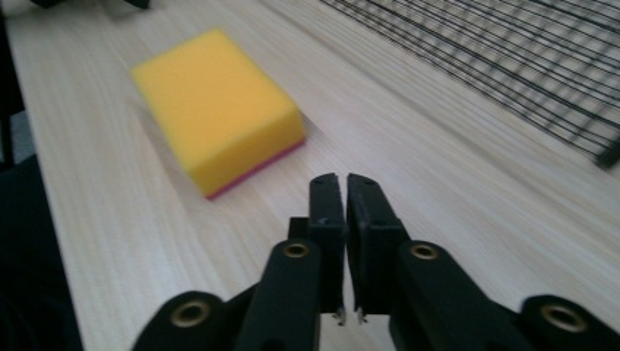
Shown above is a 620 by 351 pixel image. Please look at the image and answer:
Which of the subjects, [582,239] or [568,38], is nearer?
[582,239]

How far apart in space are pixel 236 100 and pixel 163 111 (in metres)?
0.045

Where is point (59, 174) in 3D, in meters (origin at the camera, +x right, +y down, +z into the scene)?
(-0.168, -0.001, 0.211)

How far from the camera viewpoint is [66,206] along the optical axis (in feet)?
0.642

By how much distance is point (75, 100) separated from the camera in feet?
0.831

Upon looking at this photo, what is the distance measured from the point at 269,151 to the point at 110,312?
115 millimetres

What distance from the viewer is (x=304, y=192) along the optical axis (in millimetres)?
177

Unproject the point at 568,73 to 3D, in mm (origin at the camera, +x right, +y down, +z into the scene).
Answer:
(159, -63, 193)

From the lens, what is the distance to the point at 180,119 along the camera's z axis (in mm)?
180

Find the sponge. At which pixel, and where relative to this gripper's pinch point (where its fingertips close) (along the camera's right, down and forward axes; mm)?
[217,107], offset (-61, -47, 68)

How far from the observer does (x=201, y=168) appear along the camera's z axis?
0.164 meters

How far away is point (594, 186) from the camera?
155 millimetres

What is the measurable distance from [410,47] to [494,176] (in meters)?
0.115

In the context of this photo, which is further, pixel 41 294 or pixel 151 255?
pixel 41 294

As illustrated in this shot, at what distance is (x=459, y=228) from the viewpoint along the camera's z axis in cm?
15.3

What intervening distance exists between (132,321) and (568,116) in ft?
0.837

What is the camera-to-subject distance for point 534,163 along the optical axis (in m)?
0.166

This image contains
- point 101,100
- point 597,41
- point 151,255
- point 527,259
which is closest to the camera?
point 527,259
